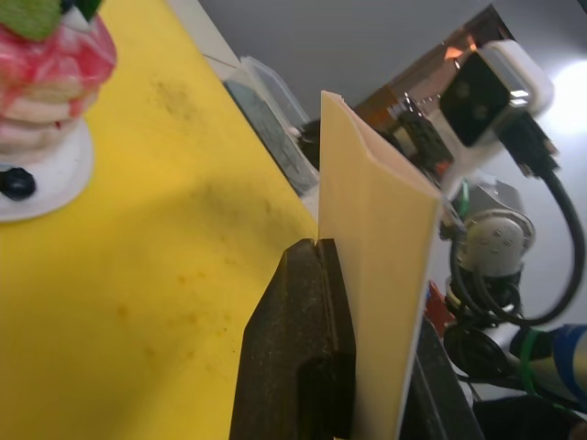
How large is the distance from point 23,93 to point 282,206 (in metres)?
0.297

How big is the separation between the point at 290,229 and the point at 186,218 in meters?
0.153

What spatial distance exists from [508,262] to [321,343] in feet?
1.001

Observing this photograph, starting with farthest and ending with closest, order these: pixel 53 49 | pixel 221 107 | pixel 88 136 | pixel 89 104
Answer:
pixel 221 107, pixel 88 136, pixel 89 104, pixel 53 49

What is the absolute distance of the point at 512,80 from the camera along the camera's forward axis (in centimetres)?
18.6

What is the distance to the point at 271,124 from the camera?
0.481 m

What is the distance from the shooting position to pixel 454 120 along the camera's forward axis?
22.1 centimetres

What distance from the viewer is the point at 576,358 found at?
0.282m

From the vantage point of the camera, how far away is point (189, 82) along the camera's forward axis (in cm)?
38.7

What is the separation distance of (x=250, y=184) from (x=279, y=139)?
137 millimetres

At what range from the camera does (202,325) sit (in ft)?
0.671

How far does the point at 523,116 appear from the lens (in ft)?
0.625

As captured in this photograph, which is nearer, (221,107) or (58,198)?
(58,198)

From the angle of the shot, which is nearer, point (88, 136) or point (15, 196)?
point (15, 196)

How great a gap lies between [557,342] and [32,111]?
38.8cm

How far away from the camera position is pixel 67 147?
0.576 feet

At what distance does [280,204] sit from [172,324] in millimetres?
232

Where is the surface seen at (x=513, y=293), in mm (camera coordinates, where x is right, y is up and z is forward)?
(199, -65, 322)

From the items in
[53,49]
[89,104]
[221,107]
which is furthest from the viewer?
[221,107]

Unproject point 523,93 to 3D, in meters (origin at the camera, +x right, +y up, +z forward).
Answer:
(0.120, 0.067, 0.184)

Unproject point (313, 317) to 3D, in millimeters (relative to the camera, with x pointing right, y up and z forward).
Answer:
(4, -16, 62)

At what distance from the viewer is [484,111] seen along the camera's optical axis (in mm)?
199

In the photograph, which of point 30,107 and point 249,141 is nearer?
point 30,107
